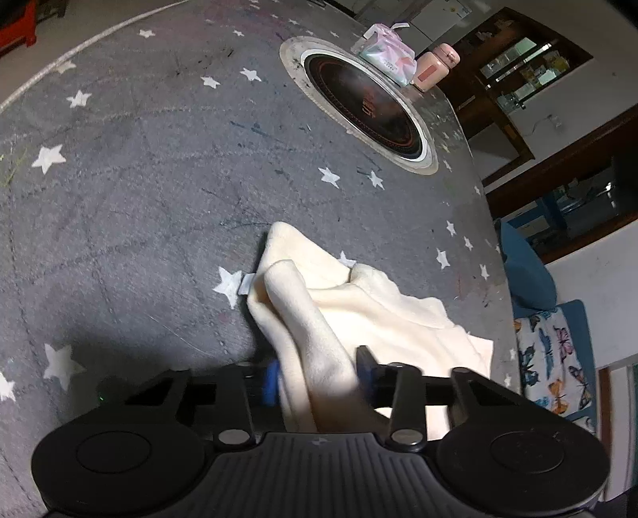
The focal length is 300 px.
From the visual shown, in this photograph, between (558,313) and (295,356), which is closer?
(295,356)

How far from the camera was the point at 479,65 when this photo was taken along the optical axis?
2921 mm

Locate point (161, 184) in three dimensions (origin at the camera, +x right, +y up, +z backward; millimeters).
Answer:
(-103, 62, -164)

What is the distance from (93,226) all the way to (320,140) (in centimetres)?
22.4

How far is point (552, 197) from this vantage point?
7.492 feet

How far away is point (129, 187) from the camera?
150mm

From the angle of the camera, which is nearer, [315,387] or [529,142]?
[315,387]

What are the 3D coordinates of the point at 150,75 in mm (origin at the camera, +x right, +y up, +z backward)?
(-152, 183, -183)

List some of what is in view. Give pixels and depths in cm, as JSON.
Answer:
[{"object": "round table", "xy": [140, 207], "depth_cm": 15.1}, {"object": "cream cloth", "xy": [358, 302], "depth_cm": 18.5}]

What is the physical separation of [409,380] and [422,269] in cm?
22.2

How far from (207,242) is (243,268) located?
27mm

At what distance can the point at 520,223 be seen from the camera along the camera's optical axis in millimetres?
2614

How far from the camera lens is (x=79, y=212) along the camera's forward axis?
12.7 cm

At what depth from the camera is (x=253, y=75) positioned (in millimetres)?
259

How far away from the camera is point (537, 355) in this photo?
1.112 metres

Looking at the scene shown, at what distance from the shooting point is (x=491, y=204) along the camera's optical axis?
87.69 inches

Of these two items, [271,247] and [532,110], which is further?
[532,110]

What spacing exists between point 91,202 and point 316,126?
228mm
